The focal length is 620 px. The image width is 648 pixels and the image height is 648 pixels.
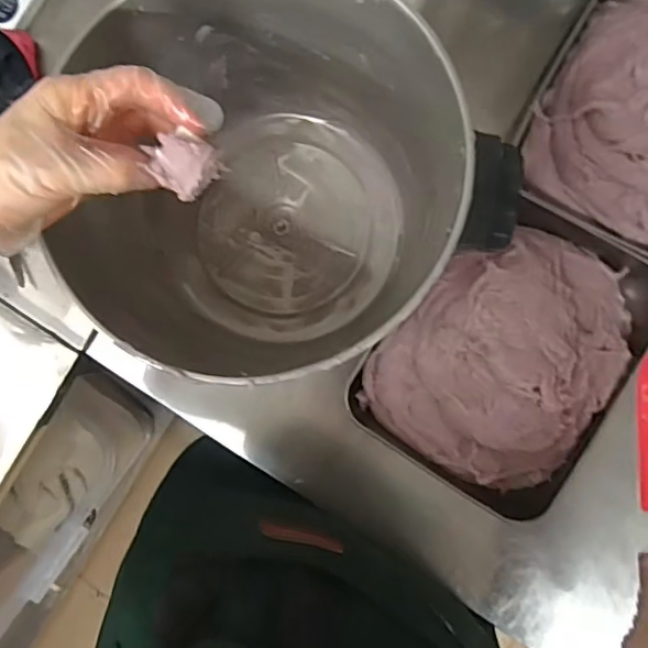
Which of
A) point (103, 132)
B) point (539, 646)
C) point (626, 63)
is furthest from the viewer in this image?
point (539, 646)

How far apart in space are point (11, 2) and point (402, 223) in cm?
47.5

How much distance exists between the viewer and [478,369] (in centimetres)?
54.1

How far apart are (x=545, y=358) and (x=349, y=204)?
8.61 inches

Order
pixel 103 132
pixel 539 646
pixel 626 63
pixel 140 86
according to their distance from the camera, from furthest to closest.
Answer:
pixel 539 646
pixel 626 63
pixel 103 132
pixel 140 86

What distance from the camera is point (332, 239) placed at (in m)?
0.60

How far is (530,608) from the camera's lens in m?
0.60

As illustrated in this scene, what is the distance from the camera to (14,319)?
0.61 metres

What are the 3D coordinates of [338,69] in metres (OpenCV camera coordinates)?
(0.011, -0.213, 0.505)

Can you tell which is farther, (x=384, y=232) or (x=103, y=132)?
(x=384, y=232)

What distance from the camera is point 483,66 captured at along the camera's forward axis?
715mm

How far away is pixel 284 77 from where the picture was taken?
0.54 m

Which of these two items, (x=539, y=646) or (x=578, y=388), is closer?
(x=578, y=388)

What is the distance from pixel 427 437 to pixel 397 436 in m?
0.03

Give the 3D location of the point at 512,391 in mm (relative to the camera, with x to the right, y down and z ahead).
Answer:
(152, 53, 536)

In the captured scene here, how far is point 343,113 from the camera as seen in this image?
561 mm

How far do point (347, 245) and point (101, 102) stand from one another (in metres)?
0.33

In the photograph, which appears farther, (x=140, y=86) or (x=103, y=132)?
(x=103, y=132)

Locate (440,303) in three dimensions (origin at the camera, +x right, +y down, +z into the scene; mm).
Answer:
(99, -20, 555)

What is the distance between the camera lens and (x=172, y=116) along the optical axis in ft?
1.01

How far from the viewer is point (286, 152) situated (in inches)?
23.47

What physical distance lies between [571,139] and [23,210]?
1.529 feet
